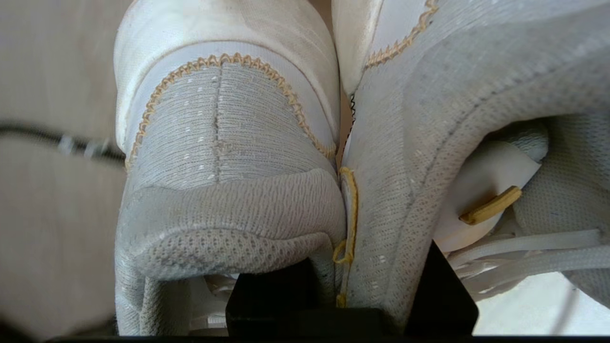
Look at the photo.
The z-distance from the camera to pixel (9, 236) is 78cm.
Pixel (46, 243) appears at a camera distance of 73cm.
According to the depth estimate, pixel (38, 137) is 59cm from the camera.
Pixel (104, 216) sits 62cm from the camera.
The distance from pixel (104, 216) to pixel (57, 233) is 19cm.
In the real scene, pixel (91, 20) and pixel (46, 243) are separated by 58cm, point to point.
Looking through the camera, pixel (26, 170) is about 64cm away.
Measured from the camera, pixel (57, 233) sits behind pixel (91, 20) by 26cm.
